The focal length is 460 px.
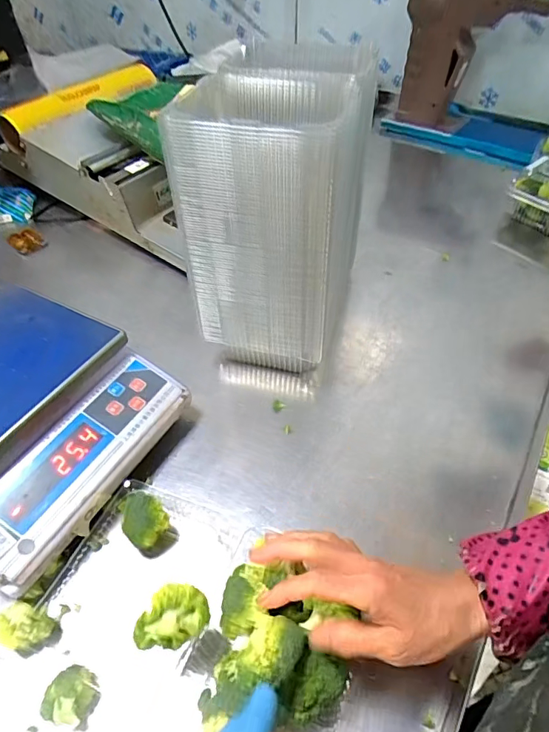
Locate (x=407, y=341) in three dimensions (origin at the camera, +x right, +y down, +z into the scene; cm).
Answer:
(20.4, -3.7, 71.4)

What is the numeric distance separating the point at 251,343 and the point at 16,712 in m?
0.438

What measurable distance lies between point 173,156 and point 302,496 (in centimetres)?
38.9

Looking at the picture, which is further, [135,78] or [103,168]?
[135,78]

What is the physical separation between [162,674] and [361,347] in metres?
0.472

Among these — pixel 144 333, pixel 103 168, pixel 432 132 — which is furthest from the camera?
pixel 432 132

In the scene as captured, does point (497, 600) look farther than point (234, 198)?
No

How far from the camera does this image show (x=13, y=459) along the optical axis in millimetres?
481

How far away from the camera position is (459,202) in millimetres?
1250

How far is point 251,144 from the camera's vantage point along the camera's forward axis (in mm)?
416

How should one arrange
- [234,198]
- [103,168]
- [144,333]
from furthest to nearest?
1. [103,168]
2. [144,333]
3. [234,198]

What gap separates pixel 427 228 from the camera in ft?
4.056

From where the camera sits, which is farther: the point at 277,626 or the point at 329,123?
the point at 329,123

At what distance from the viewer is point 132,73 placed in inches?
41.32

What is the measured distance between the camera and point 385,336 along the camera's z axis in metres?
0.709

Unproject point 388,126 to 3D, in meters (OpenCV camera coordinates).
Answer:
(0.310, -0.651, 1.260)

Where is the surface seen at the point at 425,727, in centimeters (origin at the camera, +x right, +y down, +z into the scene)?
(12.9, 30.9, 39.7)

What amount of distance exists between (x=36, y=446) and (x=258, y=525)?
254 mm

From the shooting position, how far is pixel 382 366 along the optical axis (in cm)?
67.4

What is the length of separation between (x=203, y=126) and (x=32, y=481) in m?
0.389

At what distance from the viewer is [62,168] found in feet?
2.766

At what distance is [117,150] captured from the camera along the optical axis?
0.857 m

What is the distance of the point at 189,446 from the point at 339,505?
19.7 cm
